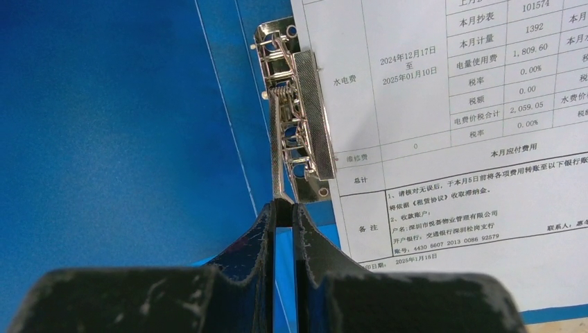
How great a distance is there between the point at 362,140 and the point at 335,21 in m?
0.061

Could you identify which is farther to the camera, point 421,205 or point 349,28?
point 421,205

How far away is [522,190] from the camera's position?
17.8 centimetres

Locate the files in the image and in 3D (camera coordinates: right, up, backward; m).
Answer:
(451,139), at (0.087, 0.016, -0.165)

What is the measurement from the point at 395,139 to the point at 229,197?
3.91 inches

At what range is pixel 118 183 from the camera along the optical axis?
0.559 feet

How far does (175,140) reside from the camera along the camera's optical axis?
0.534ft

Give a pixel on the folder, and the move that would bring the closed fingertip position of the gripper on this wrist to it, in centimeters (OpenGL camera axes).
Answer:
[105,139], offset (-9.9, 3.6, -1.2)

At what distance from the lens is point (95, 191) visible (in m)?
0.172

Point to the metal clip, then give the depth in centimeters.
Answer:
(294, 118), 15.4 centimeters

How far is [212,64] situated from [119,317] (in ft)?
0.458

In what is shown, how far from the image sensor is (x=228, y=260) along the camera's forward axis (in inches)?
3.13

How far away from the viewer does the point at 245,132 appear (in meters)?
0.163

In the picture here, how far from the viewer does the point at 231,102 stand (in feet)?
0.515

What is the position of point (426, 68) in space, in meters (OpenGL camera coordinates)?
(0.067, 0.051, -0.151)

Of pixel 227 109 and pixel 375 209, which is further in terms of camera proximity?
pixel 375 209

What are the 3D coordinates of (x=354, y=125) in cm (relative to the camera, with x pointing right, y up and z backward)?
(3.2, 2.3, -16.1)

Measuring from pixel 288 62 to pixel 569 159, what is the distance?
0.568ft

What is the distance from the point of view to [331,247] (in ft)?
0.300

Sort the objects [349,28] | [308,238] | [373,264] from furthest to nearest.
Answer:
[373,264] → [349,28] → [308,238]
